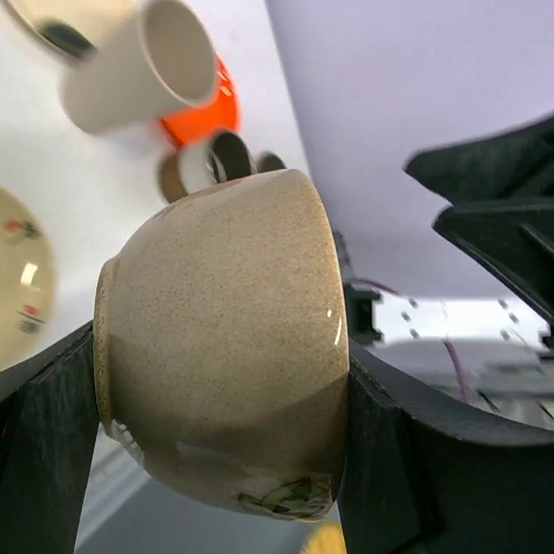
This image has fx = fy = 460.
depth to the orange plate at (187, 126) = 54 cm
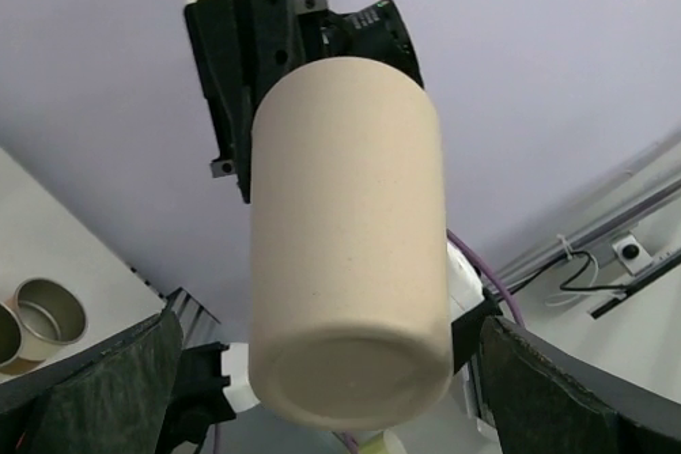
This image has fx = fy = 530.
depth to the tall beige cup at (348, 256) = 15 cm
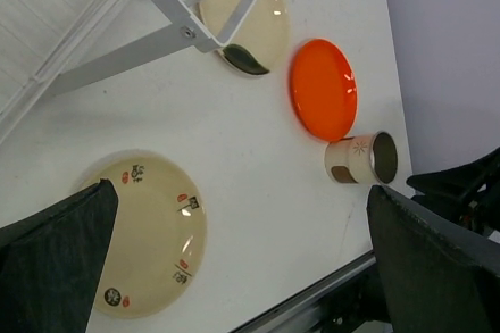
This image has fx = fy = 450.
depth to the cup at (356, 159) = 62 cm
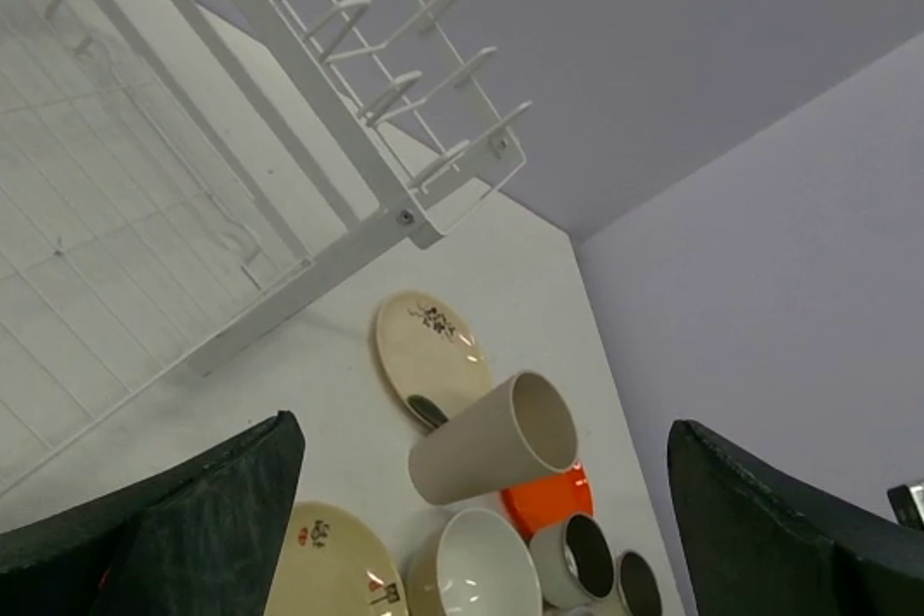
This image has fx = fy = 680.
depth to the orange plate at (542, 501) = 70 cm
